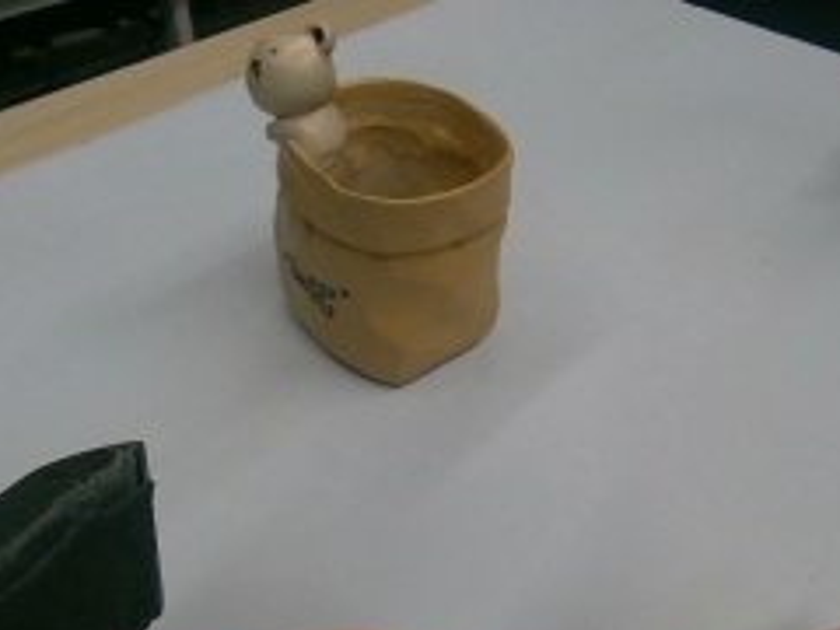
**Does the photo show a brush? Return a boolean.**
false

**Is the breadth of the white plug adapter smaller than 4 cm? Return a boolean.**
This photo doesn't show any white plug adapter.

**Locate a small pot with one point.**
(397, 236)

